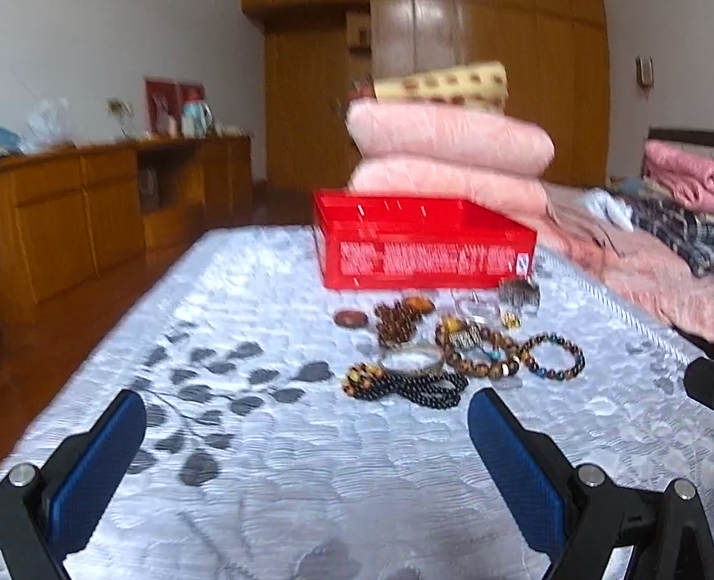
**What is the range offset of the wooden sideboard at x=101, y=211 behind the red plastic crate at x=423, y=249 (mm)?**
1106 millimeters

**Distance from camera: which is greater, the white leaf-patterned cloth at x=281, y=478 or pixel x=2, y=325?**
pixel x=2, y=325

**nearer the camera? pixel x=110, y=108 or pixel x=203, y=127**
pixel x=110, y=108

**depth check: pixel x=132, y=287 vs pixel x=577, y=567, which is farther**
pixel x=132, y=287

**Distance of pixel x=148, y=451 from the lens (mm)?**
178 millimeters

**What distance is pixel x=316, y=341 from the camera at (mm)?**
309 millimeters

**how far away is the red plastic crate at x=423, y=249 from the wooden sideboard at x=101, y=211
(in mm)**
1688 millimeters

